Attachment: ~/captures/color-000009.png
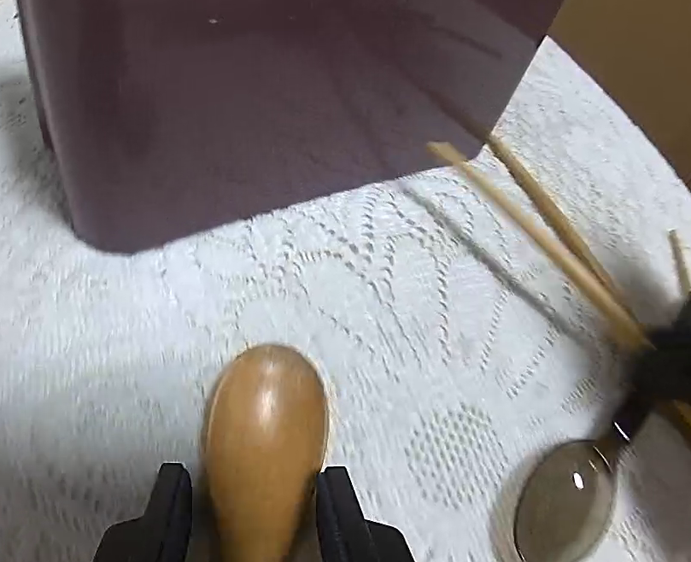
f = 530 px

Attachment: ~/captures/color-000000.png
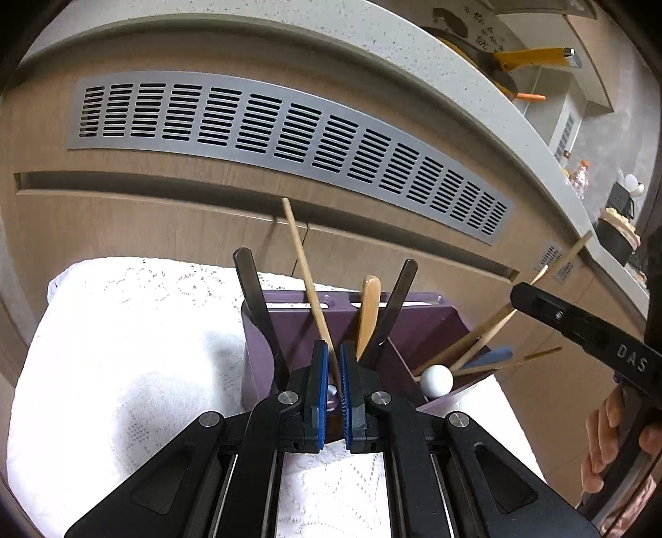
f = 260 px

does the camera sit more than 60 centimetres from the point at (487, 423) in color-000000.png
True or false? False.
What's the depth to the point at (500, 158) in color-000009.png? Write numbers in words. Twenty-four centimetres.
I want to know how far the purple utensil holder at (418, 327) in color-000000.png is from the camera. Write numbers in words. Twenty-one centimetres.
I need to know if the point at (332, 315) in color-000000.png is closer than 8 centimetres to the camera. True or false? False.
